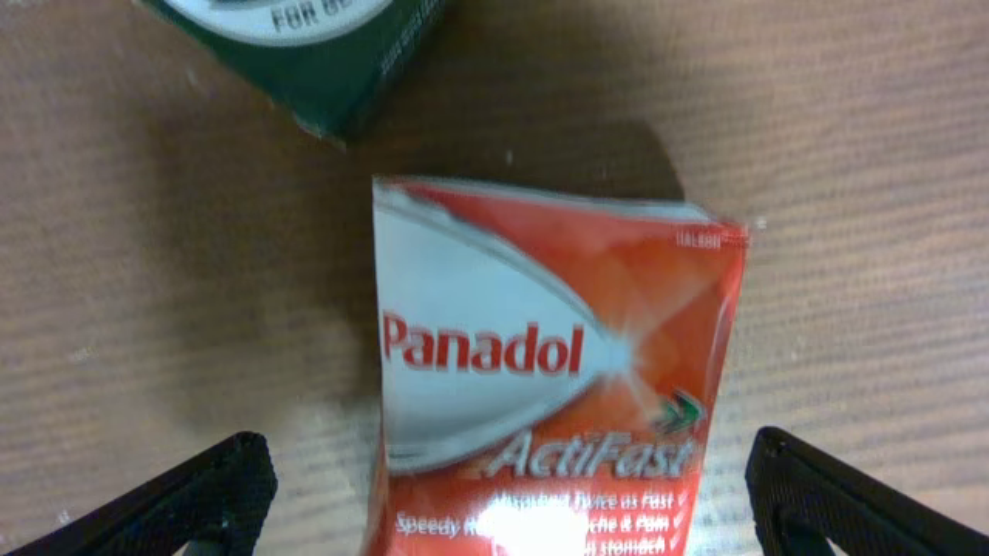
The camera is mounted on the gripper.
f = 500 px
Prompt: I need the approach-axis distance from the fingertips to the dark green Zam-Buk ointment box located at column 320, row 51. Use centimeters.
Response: Roughly 2.6 cm.

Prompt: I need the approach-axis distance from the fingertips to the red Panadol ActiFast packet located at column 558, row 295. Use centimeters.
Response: Roughly 0.8 cm.

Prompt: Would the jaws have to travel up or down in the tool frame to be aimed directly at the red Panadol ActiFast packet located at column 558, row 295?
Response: Up.

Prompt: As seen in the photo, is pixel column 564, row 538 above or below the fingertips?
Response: Below.

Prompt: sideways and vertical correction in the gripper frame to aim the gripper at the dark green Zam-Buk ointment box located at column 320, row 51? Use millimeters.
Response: Left 31 mm, then up 70 mm.

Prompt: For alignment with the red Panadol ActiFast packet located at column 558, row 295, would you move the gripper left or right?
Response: Right.

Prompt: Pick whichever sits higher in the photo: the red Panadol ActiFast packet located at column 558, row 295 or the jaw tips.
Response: The red Panadol ActiFast packet located at column 558, row 295.

